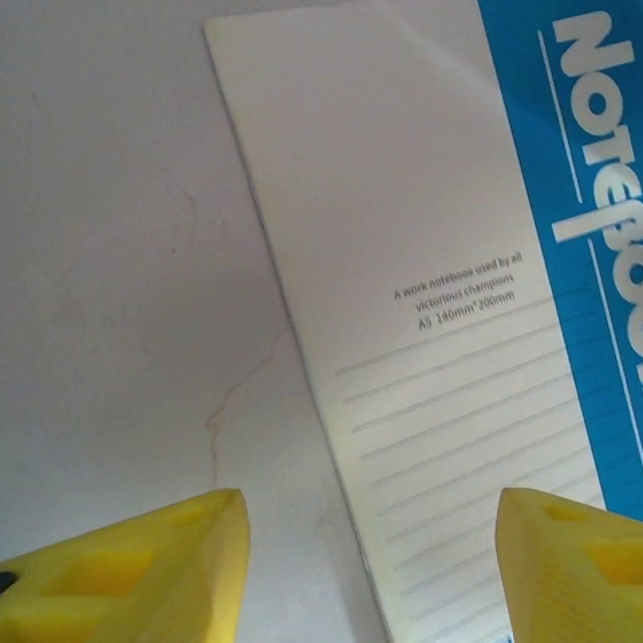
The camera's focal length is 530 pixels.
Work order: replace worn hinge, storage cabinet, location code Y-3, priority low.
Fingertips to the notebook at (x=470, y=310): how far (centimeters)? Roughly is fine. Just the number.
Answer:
7
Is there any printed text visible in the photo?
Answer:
Yes, there is.
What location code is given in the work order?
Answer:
Y-3
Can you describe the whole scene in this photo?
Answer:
A notebook with a blue band and a pale, partly lined cover lies at an angle on a light, slightly marked surface. Two yellow gripper fingers reach in from the bottom corners of the view.
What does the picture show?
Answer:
It shows a blue and off-white notebook on a pale surface, seen between two yellow gripper fingers.
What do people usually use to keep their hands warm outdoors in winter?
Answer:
Gloves or mittens
